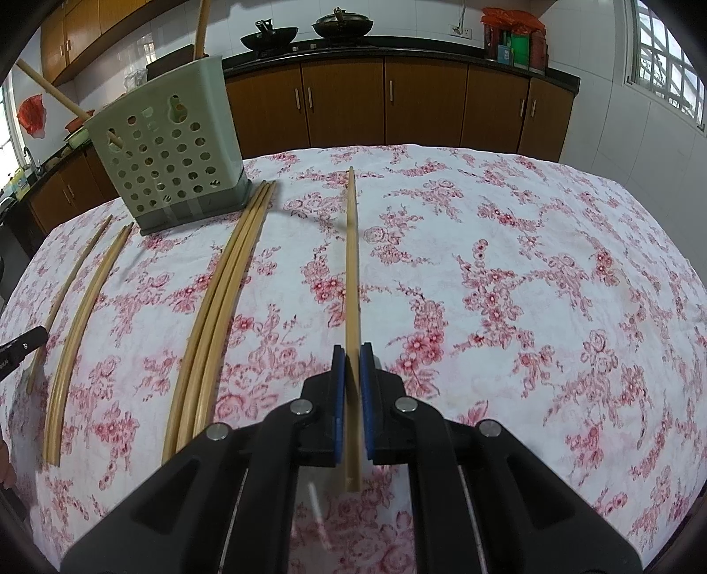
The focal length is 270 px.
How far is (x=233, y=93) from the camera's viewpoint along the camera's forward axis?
951 millimetres

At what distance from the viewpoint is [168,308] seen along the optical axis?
0.507 ft

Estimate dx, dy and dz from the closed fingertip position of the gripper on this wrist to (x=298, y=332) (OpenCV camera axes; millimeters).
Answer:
(-29, -13, 12)

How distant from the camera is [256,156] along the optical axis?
1231 mm

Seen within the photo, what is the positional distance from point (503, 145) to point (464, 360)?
1.570 metres

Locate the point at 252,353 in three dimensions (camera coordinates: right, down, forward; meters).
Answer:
(-0.052, 0.034, 0.133)

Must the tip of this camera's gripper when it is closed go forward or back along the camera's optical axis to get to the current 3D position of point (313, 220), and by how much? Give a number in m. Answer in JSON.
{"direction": "forward", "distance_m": 0.077}

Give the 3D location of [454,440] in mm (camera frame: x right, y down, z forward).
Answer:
(30, 44, 65)

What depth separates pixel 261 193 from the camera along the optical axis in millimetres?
233

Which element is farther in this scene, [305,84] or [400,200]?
[305,84]

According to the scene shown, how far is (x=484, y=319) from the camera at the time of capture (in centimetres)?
13.9

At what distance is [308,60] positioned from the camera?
2.878 ft

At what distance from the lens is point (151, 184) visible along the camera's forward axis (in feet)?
0.597

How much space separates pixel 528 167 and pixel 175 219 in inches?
16.77

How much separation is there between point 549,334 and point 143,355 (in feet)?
0.815

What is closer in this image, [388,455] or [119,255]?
[388,455]

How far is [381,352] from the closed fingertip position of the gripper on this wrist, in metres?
0.015

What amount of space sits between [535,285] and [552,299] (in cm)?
1.5

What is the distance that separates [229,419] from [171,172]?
7.94 inches

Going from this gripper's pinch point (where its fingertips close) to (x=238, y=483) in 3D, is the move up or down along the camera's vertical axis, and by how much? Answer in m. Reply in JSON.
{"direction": "down", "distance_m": 0.017}

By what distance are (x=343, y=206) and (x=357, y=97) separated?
1.162 metres

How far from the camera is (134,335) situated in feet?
0.459

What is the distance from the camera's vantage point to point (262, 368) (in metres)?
0.128

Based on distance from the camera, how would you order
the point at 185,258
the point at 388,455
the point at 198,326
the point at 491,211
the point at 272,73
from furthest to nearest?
the point at 272,73, the point at 491,211, the point at 185,258, the point at 198,326, the point at 388,455

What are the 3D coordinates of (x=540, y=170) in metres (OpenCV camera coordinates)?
(0.260, -0.162, 0.281)

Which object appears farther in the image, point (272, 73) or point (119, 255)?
point (272, 73)

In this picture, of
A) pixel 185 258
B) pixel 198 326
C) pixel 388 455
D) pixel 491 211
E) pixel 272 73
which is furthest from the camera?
pixel 272 73
